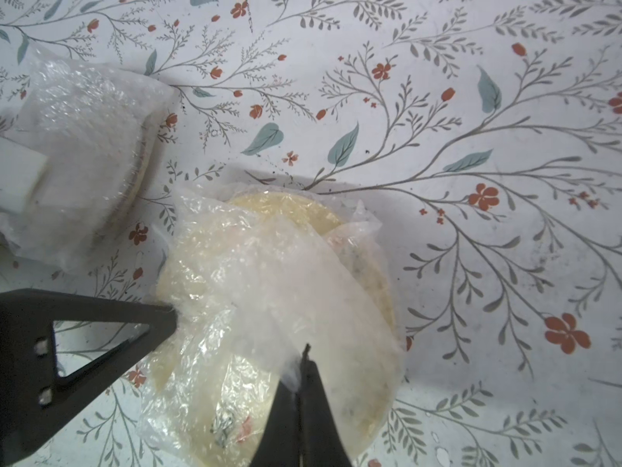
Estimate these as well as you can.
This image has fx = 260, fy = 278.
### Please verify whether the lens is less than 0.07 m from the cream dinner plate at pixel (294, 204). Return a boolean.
False

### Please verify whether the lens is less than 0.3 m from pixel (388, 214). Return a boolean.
True

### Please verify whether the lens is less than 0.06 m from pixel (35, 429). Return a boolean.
False

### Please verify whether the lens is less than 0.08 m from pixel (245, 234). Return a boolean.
False

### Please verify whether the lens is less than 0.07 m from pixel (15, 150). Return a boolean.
False

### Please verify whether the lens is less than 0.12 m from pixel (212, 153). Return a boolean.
False

